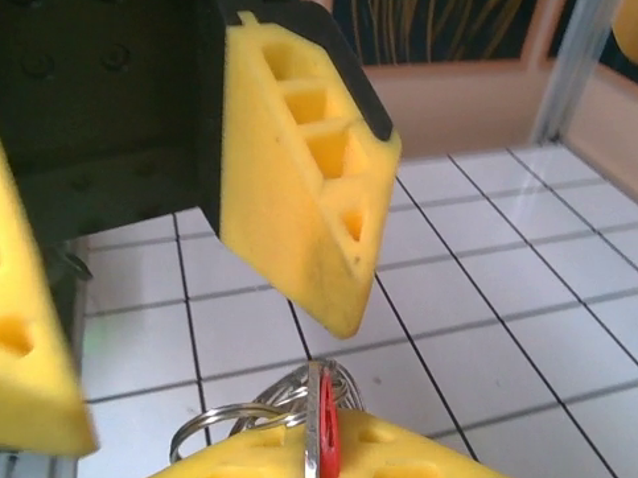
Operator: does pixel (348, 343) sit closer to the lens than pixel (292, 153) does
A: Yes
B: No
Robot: B: No
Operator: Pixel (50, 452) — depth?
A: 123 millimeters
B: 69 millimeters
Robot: B: 69 millimeters
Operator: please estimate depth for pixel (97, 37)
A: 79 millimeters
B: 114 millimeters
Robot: B: 114 millimeters
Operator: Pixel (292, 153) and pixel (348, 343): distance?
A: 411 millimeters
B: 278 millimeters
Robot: A: 411 millimeters
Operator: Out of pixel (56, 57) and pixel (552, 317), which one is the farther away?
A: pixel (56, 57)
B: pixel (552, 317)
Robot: B: pixel (552, 317)
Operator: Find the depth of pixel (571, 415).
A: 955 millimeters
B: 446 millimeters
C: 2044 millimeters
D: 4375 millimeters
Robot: B: 446 millimeters
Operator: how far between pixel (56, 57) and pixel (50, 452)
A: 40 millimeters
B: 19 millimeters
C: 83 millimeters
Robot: C: 83 millimeters
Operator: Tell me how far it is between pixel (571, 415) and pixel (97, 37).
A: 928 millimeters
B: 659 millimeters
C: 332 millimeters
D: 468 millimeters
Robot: D: 468 millimeters
